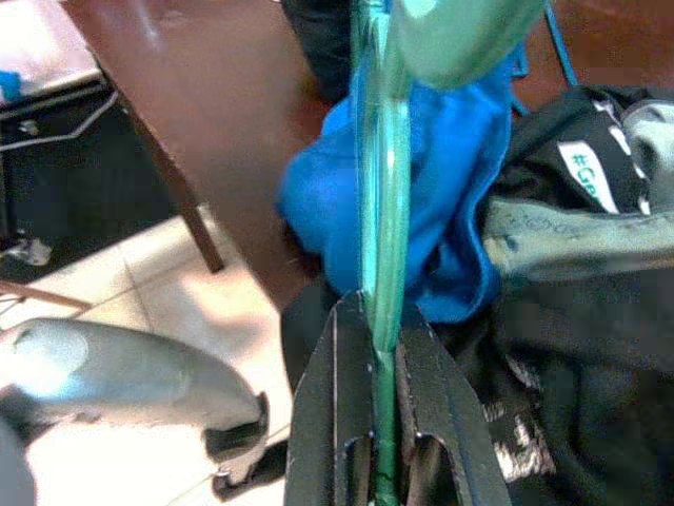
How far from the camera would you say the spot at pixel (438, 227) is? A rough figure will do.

23 cm

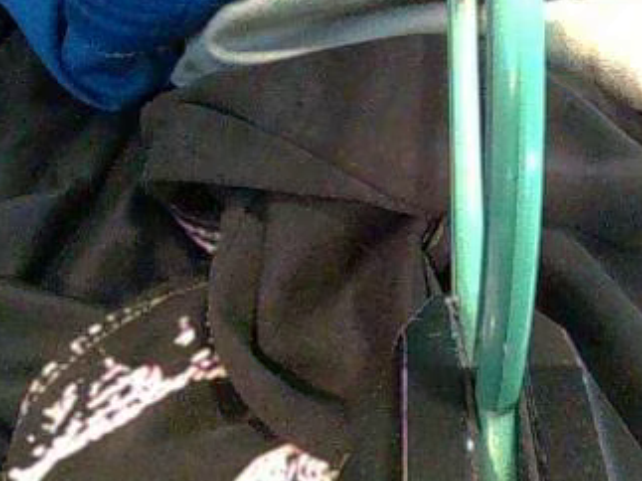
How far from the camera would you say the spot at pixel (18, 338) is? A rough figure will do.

22 cm

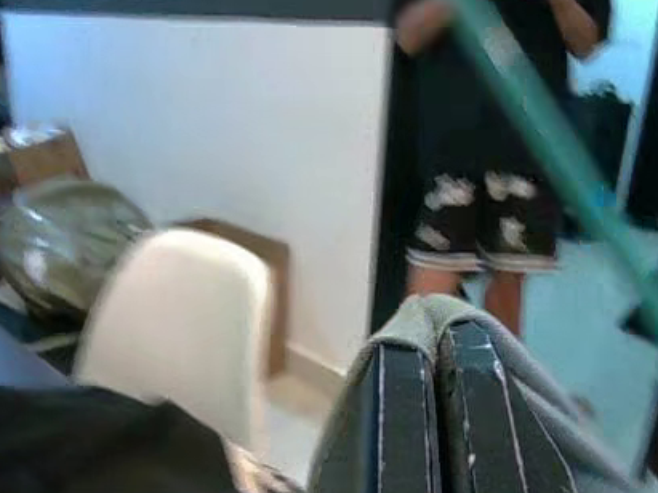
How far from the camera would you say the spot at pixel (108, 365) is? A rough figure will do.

87 cm

